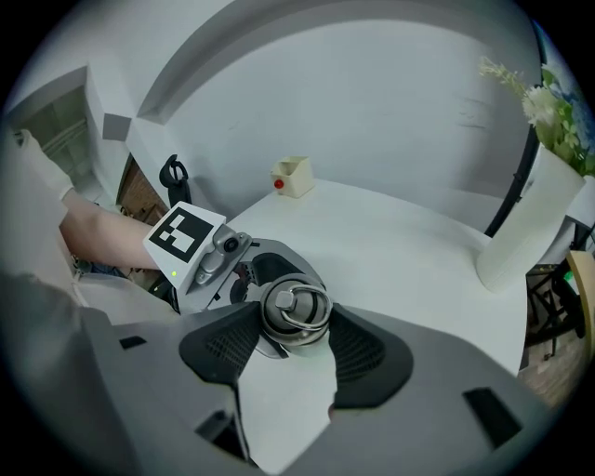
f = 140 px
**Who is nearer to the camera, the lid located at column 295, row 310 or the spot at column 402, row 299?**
lid located at column 295, row 310

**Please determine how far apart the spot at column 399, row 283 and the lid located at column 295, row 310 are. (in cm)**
20.9

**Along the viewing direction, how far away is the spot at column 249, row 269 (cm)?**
17.8

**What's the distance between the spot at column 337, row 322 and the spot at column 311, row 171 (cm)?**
47.0

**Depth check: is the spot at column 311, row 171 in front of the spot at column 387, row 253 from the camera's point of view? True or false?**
False

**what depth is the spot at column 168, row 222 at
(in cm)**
12.6

